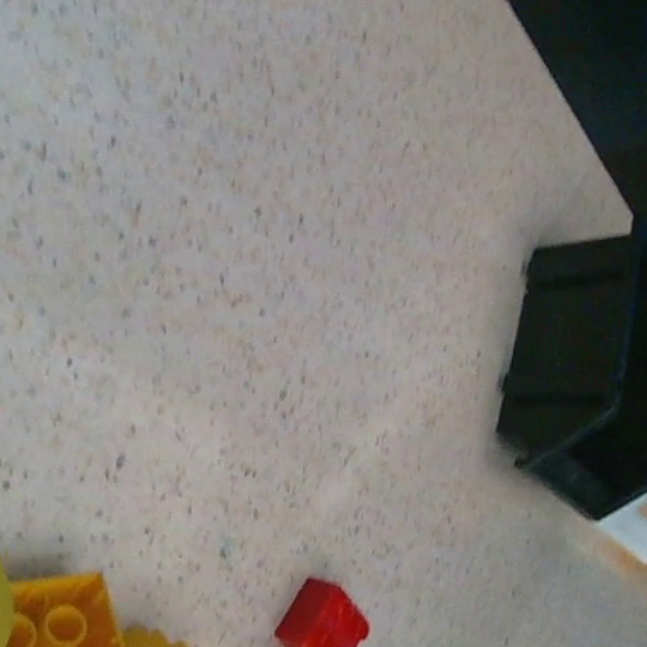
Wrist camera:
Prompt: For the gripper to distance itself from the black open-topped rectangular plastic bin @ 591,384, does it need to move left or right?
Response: left

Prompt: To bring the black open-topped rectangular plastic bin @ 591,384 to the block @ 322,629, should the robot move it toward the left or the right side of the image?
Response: left

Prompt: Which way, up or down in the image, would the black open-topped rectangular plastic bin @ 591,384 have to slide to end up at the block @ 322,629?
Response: down

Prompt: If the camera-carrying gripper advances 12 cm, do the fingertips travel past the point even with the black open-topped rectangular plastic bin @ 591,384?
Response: nope

